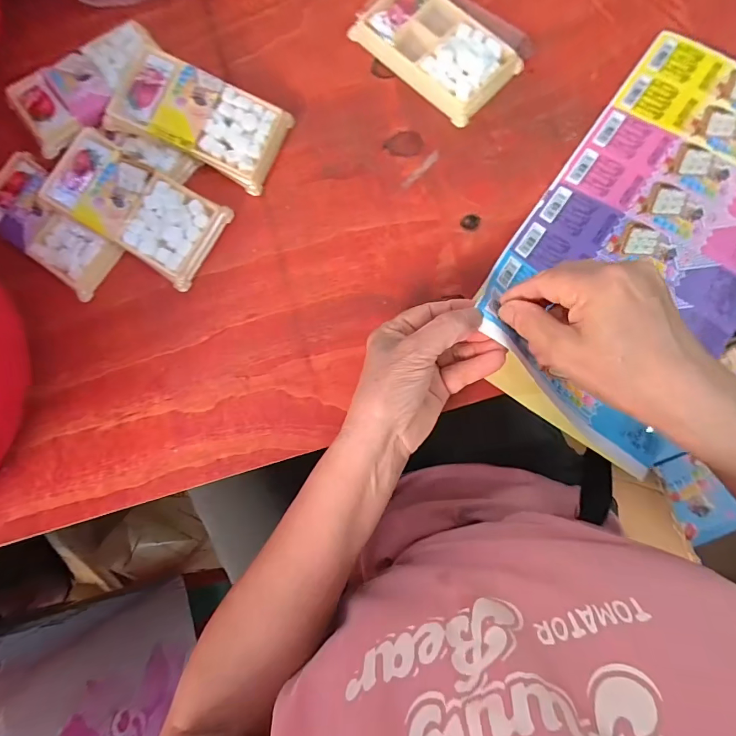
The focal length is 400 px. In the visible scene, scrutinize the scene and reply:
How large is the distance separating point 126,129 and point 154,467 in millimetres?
280

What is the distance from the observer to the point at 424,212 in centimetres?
33.7

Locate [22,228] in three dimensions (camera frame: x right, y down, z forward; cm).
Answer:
(-28.9, -11.7, 33.3)

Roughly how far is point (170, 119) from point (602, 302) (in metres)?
0.351

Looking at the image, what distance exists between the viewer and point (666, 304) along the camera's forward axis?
0.205 meters

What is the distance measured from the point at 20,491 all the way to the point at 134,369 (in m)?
0.134

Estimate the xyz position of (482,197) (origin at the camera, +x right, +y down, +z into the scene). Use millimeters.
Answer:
(97, -144, 336)

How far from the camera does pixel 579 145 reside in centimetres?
33.3

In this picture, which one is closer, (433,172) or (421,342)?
(421,342)

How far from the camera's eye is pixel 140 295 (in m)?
0.339

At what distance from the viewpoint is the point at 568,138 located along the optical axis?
33.6 centimetres

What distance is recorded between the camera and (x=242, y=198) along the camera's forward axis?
0.345 meters

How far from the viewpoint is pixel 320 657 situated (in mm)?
219

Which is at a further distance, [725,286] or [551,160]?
[551,160]

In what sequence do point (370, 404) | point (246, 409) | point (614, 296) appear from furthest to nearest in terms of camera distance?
1. point (246, 409)
2. point (370, 404)
3. point (614, 296)

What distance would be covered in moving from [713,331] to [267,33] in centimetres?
45.2

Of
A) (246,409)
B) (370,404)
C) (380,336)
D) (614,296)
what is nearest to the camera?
(614,296)

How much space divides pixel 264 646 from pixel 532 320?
256 mm

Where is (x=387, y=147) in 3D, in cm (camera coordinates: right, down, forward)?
(1.6, -19.1, 34.5)

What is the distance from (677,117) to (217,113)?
14.86 inches

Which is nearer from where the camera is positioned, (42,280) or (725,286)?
(725,286)

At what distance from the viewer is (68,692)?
376mm

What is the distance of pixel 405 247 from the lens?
1.093 ft
